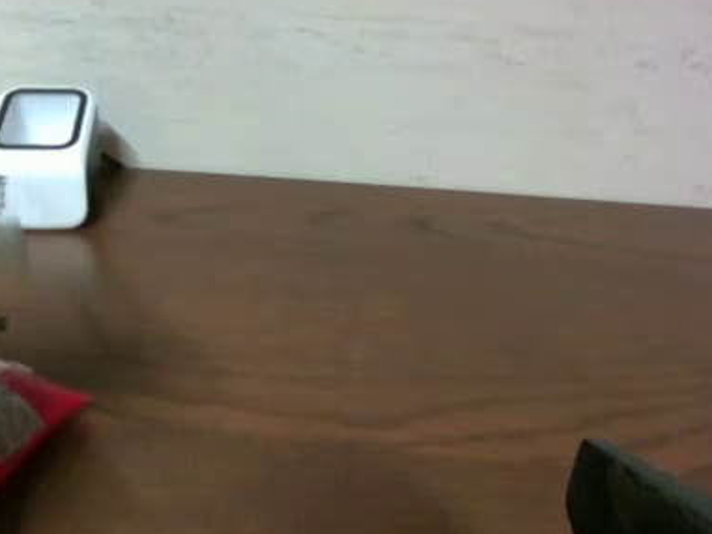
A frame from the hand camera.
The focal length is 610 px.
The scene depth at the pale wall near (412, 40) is 56.0 centimeters.
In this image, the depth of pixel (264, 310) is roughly 41.0 centimeters.
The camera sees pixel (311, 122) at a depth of 58.7 centimeters.
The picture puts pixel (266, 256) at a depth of 47.3 centimeters.
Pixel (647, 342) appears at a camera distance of 44.2 centimeters.
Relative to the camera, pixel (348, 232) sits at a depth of 52.5 centimeters.
